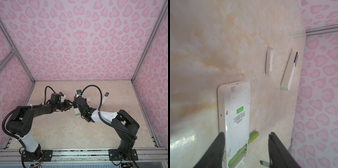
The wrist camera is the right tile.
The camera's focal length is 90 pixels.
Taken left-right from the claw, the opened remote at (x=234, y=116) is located 1.7 cm to the left.
